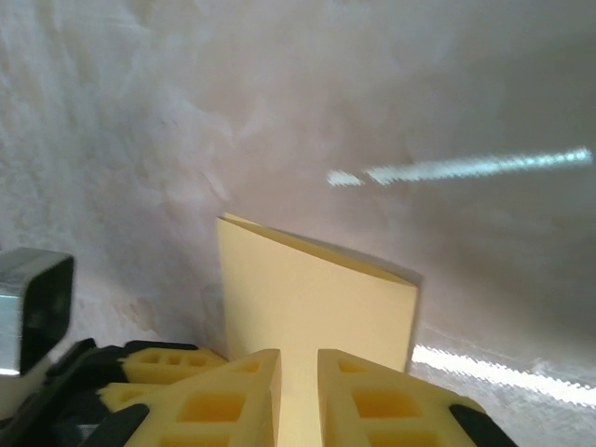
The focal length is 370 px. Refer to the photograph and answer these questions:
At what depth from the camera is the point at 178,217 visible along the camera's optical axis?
18.4 cm

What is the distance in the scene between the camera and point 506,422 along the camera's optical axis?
0.099 metres

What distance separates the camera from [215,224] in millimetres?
165

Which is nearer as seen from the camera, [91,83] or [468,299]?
[468,299]

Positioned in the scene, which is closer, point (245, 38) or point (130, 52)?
point (245, 38)

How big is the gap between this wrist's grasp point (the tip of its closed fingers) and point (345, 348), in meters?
0.043

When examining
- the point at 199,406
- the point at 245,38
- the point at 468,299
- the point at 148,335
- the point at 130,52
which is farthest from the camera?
the point at 148,335

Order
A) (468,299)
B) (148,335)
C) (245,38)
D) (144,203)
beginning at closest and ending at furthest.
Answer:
(468,299) < (245,38) < (144,203) < (148,335)

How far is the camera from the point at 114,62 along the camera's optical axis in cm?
18.9

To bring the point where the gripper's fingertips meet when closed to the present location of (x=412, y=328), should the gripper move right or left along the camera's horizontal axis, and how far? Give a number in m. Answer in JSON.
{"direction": "right", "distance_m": 0.034}

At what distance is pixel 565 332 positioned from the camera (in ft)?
0.279

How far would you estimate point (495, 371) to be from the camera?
3.85 inches

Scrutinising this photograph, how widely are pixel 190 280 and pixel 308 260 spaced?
0.282 ft

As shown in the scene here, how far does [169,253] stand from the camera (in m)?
0.199

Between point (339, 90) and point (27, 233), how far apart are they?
0.432 meters

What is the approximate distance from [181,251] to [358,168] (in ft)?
0.383

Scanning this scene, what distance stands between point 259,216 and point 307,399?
0.261 feet

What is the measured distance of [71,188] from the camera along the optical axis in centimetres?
27.7

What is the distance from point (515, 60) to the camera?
0.078m

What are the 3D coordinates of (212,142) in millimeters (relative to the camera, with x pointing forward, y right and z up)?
(152, -35, 35)

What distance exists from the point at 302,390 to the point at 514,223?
0.109 m

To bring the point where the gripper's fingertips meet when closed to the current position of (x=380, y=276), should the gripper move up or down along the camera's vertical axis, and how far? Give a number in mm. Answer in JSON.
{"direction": "up", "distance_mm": 20}

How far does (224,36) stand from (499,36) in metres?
0.093

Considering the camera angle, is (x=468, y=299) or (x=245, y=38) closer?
(x=468, y=299)

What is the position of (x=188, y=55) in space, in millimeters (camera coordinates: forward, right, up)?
(148, -45, 70)

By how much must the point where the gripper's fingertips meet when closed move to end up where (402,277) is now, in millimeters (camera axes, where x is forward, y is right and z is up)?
(16, 31, 20)

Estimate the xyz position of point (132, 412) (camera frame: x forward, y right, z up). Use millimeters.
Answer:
(61, -28, -31)
